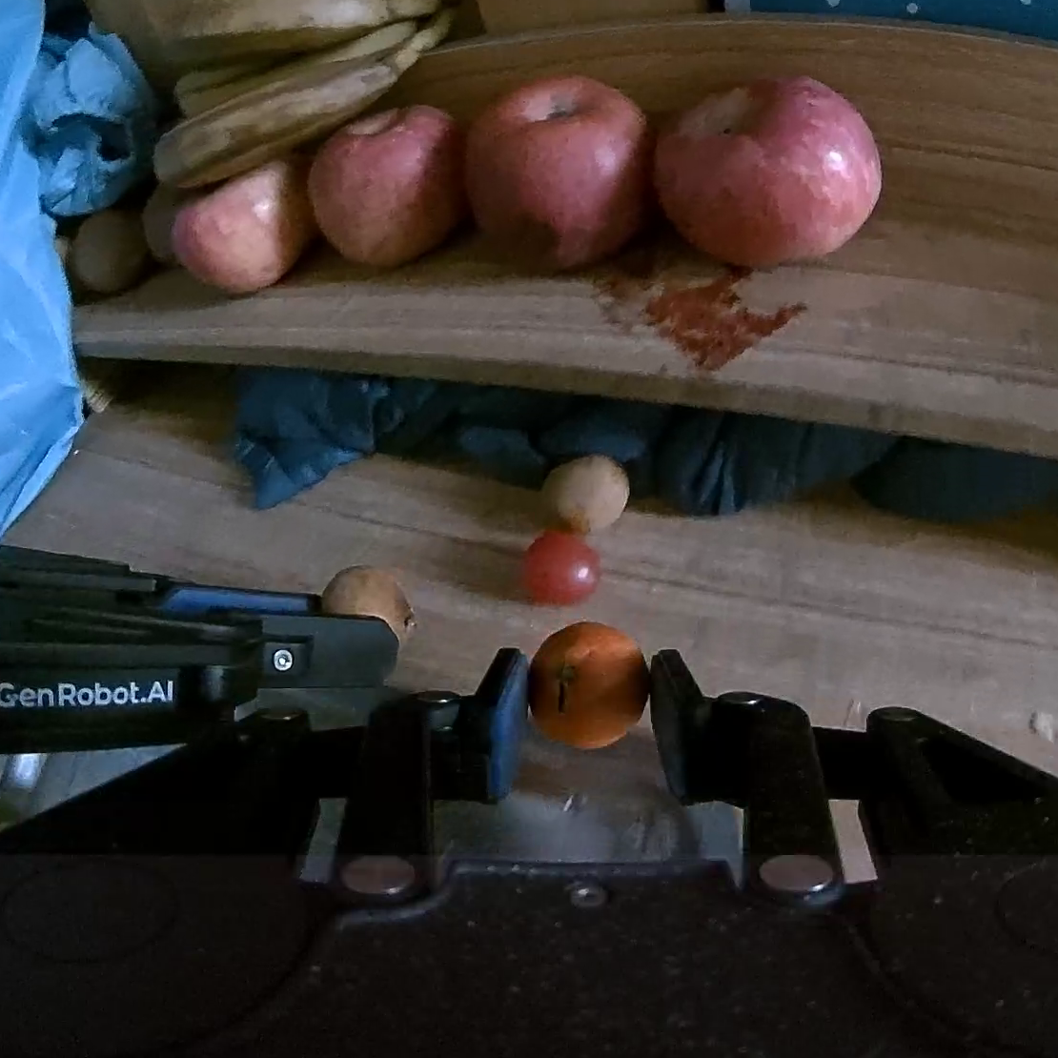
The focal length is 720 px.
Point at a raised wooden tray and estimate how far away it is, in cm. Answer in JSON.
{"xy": [1010, 337], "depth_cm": 18.1}
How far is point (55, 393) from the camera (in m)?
0.327
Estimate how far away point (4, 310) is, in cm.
28.2
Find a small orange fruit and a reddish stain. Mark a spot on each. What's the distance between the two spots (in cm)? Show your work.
Small orange fruit: pixel (588, 685), depth ≈ 14.0 cm
Reddish stain: pixel (705, 314), depth ≈ 21.2 cm
Difference across the image ≈ 10.0 cm
Depth difference = 21.2 - 14.0 = 7.2 cm
Total distance = sqrt(difference across the image^2 + depth difference^2) = sqrt(10.0^2 + 7.2^2) = 12.3 cm
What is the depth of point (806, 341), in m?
0.197
